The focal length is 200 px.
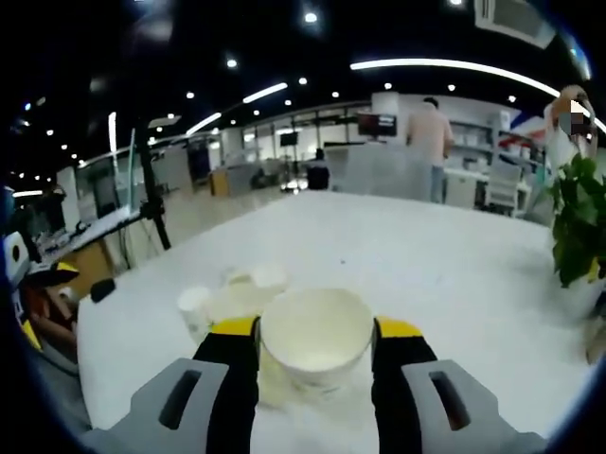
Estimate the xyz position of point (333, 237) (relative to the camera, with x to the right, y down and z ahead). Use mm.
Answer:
(58, 20, 537)

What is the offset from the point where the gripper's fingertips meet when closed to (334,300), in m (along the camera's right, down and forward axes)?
(0.002, -0.013, -0.013)

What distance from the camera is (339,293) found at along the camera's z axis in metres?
0.119

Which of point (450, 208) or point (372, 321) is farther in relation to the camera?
point (450, 208)

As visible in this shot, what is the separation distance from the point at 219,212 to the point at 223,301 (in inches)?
157.58

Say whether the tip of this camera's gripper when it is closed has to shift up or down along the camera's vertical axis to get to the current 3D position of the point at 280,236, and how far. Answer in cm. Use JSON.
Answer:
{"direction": "up", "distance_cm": 3.7}

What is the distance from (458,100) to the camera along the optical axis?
9.578ft

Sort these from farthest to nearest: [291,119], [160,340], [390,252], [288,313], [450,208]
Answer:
[291,119], [450,208], [390,252], [160,340], [288,313]

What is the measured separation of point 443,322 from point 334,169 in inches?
69.27

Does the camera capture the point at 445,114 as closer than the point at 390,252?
No

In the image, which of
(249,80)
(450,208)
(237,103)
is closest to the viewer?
(450,208)

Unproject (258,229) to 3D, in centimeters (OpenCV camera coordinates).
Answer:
(-17.5, -0.3, 63.4)

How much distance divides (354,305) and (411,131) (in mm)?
2298

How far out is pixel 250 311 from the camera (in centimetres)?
19.6

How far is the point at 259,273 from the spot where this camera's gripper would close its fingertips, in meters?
0.150

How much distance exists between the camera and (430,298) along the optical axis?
0.283 meters

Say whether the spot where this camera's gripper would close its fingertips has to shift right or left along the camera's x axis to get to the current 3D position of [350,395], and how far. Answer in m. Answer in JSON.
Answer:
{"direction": "right", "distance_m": 0.030}

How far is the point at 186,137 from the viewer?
473.4 cm

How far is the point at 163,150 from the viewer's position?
4.465m

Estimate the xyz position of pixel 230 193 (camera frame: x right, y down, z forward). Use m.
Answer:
(-2.119, -0.963, 4.863)

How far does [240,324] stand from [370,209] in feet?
2.356

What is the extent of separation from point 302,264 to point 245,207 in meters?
3.727

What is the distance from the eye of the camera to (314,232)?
0.577 meters

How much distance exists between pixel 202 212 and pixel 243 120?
120.93 inches

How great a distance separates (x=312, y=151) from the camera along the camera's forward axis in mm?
5337

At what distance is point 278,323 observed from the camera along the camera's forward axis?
0.102 meters

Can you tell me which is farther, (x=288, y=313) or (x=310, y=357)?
(x=288, y=313)
